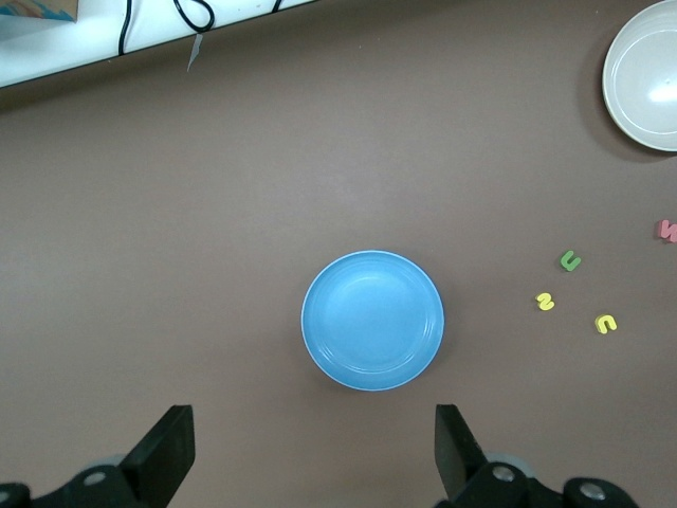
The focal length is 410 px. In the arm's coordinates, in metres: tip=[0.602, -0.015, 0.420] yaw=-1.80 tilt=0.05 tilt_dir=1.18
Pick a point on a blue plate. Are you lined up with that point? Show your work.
Blue plate: at (372, 314)
Going straight down, the gripper lands at: (349, 278)
Error right in the image ~ 0.032 m
Error up in the image ~ -0.053 m
Image right, in the arm's axes = (cos(yaw), sin(yaw)) = (cos(-1.80), sin(-1.80)) = (-0.227, -0.974)
Image up, in the arm's axes = (-sin(yaw), cos(yaw)) = (0.974, -0.227)
Move = error right * image right + error up * image up = 0.032 * (-0.227, -0.974) + (-0.053) * (0.974, -0.227) = (-0.059, -0.019) m
Target = tip + move = (0.602, -0.015) + (-0.059, -0.019) = (0.543, -0.034) m
Distance to move = sqrt((-0.059)**2 + (-0.019)**2) = 0.062 m
Lined up (within 0.02 m)? 0.062 >= 0.02, so no
